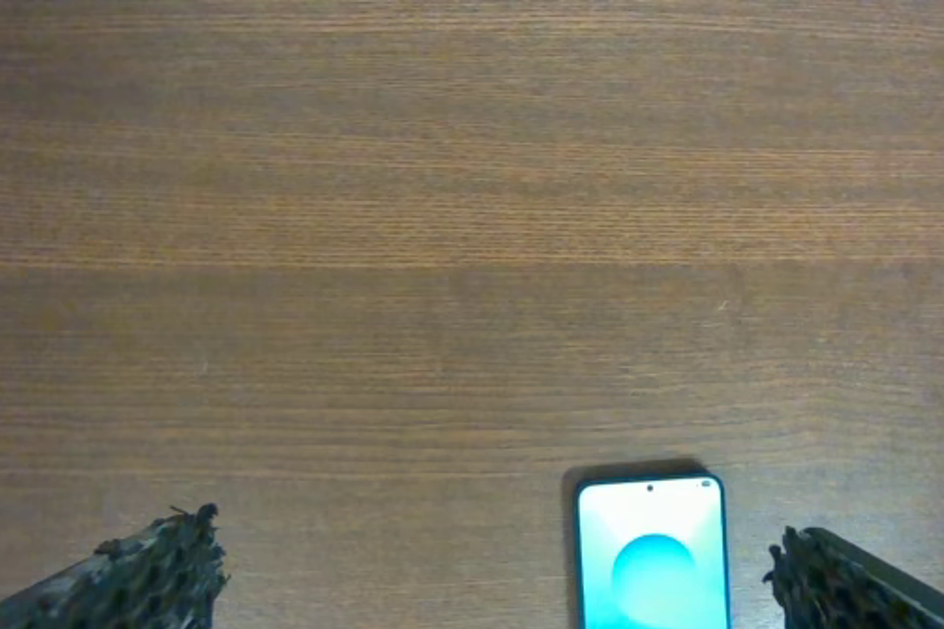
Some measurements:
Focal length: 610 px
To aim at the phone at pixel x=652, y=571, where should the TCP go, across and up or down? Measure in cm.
7.1 cm to the right, 16.2 cm down
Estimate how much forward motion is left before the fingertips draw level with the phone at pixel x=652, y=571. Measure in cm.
14.8 cm
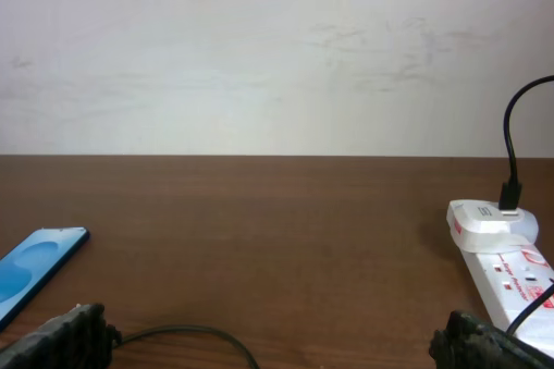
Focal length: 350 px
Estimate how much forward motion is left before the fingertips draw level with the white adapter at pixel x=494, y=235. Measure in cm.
20.9 cm
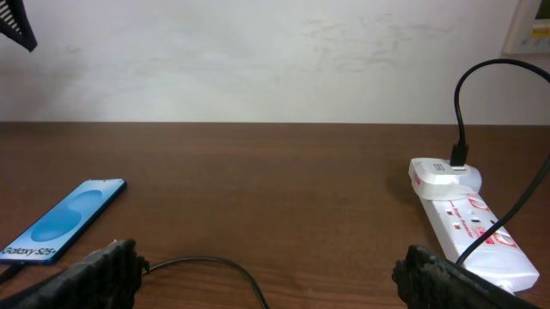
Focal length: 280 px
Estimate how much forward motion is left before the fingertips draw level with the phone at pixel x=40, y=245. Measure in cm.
18.0 cm
